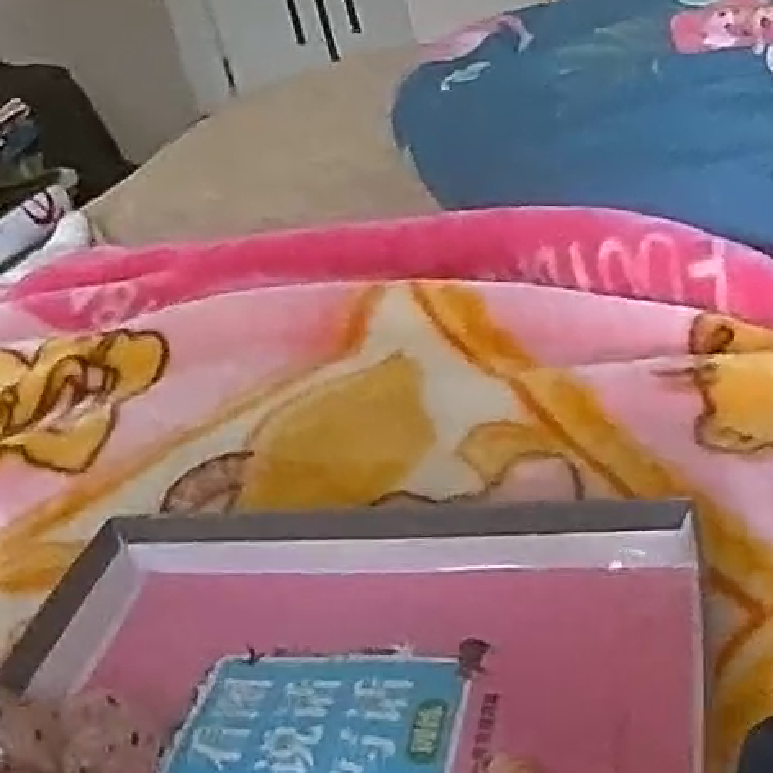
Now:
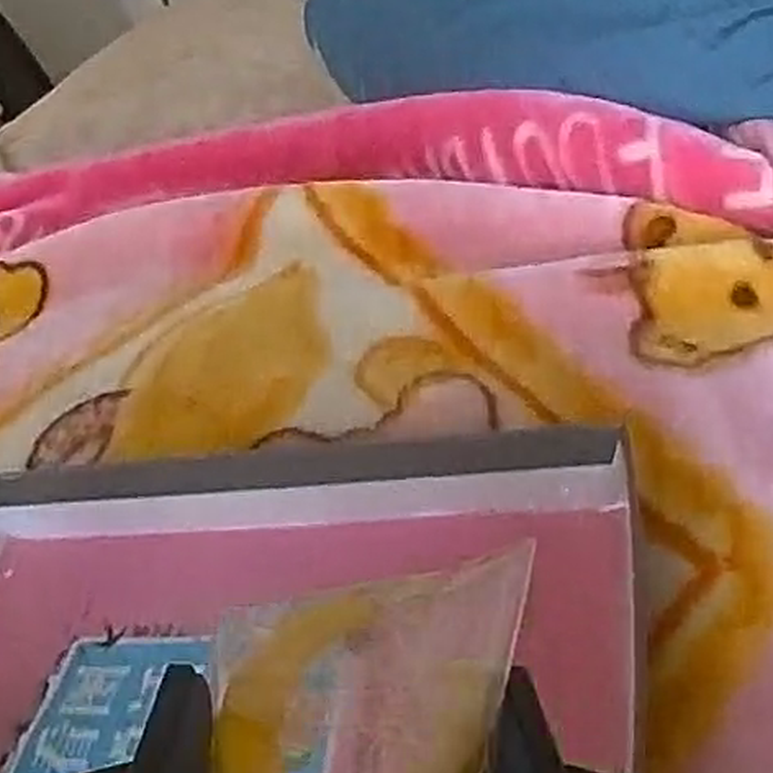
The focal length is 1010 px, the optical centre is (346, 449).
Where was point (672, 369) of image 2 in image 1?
[729, 455]
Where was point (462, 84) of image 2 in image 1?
[551, 200]
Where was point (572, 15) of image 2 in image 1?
[652, 145]
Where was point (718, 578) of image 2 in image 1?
[765, 623]
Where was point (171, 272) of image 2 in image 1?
[285, 351]
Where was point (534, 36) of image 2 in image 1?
[618, 162]
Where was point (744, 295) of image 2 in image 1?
out of view
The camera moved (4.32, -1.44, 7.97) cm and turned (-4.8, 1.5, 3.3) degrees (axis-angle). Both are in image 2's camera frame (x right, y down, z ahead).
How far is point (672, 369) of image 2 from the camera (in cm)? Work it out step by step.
Same point in image 1: (729, 455)
Lens distortion: too large to triangulate
Depth by eye ≈ 42.4 cm
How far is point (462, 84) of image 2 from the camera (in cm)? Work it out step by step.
Same point in image 1: (551, 200)
Lens distortion: too large to triangulate
Depth by eye ≈ 59.7 cm
